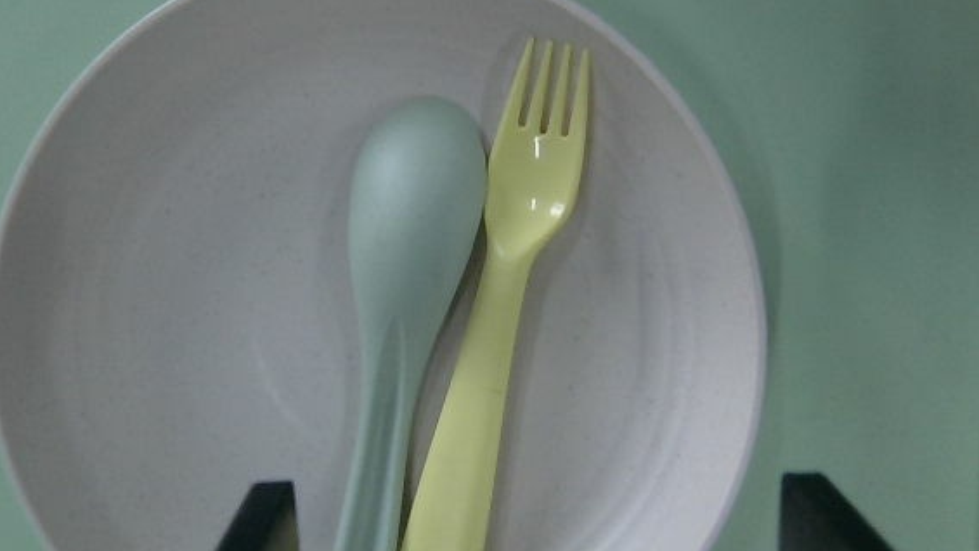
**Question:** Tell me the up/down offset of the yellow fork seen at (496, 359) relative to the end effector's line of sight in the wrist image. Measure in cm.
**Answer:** up by 1.1

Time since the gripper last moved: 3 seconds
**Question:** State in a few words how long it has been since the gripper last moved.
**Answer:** 3 seconds

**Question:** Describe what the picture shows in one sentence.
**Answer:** A pale grey-green spoon and a yellow fork lie side by side on a round, light grey plate on a green surface, with dark gripper tips at the bottom edge.

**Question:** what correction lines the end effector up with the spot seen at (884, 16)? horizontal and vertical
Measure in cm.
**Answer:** right by 10.3; up by 10.4

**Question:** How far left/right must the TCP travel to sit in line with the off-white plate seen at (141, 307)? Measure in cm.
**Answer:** left by 10.8

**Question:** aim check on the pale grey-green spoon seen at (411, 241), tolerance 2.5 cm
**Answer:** Nope

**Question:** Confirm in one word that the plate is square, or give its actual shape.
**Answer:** Round

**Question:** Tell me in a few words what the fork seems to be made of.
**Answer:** Smooth, shiny plastic

